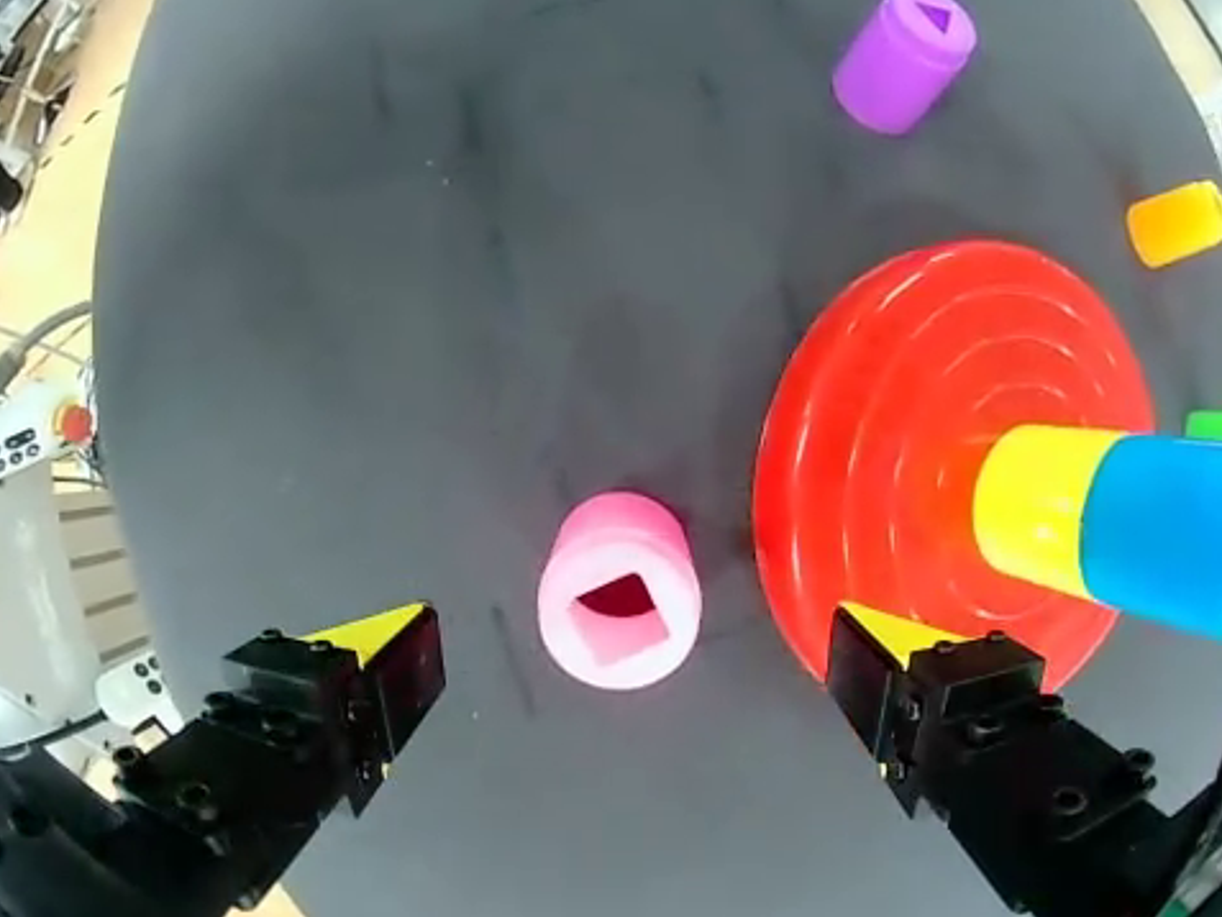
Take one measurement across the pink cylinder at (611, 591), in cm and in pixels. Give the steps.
Actual size ≈ 3.4 cm
Endpoints: (539, 591), (700, 591)
Apparent size = 700 - 539 = 161 px
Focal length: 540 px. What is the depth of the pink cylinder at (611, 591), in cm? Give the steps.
Depth = focal length · actual size / apparent size = 540 · 3.4 / 161 = 11.4 cm
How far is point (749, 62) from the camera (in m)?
0.16
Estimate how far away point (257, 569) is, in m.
0.16
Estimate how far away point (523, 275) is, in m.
0.16
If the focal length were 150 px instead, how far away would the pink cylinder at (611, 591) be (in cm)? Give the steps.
Depth = focal length · actual size / apparent size = 150 · 3.4 / 161 = 3.2 cm
